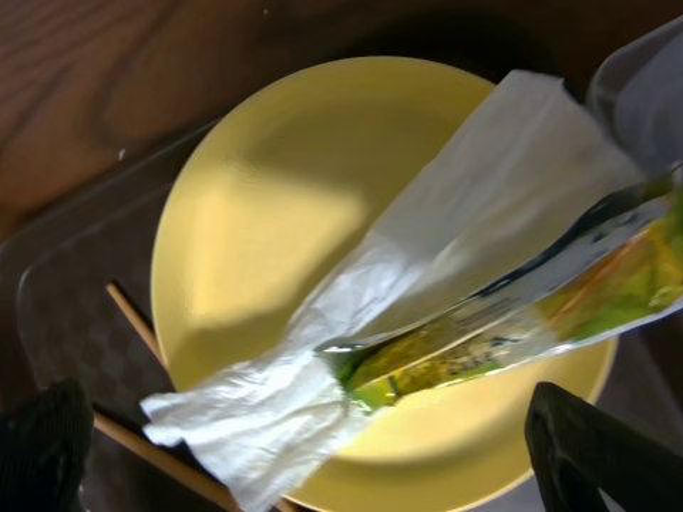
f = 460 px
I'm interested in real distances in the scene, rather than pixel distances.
Prompt: how far away is the spot at pixel x=343, y=266 from the spot at pixel x=561, y=74
Response: 119 millimetres

Prompt: how far away is the spot at pixel x=484, y=54 from the spot at pixel x=454, y=39
Response: 15 millimetres

Prompt: how far away is the spot at pixel x=373, y=319 from the spot at pixel x=88, y=77
Response: 196 millimetres

Prompt: Please report the distance between the lens and the spot at pixel x=343, y=266.
Response: 188 millimetres

Prompt: From this vantage point, how far off is the spot at pixel x=373, y=319?
Response: 175 millimetres

Prompt: Work out which of the spot at pixel x=88, y=77 and the spot at pixel x=561, y=74 is closer to the camera.
Response: The spot at pixel x=561, y=74

